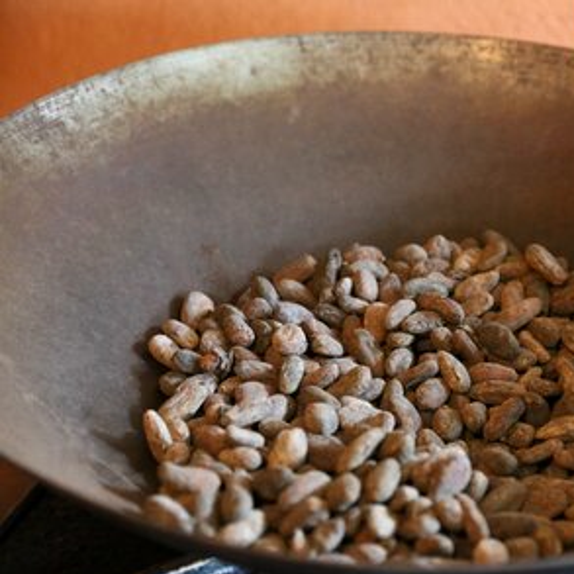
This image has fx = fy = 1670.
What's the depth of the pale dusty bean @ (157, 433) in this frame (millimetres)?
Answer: Roughly 720 millimetres from the viewpoint.
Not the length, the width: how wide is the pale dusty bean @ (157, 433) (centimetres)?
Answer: Around 1.0 centimetres, I'd say.
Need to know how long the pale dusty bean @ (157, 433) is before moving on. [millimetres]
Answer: About 22 millimetres.
